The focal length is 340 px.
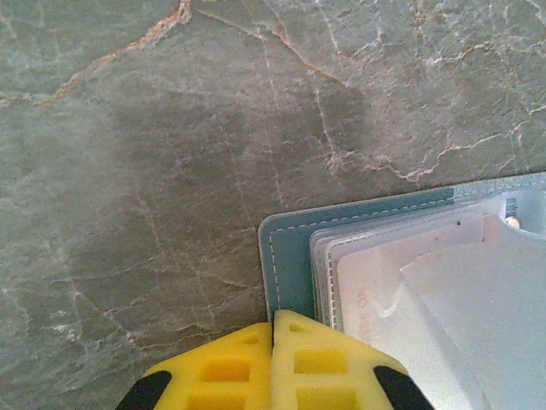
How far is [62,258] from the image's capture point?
79 millimetres

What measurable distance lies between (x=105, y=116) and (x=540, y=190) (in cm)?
12.9

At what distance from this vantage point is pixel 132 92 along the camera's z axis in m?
0.077

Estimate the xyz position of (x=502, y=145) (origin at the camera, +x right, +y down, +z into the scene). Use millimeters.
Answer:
(73, -19, 104)

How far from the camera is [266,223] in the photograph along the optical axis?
0.090 m

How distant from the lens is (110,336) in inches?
3.35

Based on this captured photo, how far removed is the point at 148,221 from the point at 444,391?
97 millimetres

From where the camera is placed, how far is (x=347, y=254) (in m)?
0.086

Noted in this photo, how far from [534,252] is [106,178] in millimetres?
121

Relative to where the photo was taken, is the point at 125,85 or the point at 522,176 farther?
the point at 522,176

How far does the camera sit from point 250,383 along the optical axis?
0.060m

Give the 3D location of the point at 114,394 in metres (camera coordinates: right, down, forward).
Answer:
(-0.041, 0.050, 0.088)

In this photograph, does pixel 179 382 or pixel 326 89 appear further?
pixel 326 89

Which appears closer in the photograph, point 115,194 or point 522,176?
point 115,194

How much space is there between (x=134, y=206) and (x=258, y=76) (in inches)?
1.73

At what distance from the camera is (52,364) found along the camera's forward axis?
3.26 inches

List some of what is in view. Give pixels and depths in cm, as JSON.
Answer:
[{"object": "pale card", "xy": [367, 295], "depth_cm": 8.8}]

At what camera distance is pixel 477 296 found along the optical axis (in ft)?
0.318
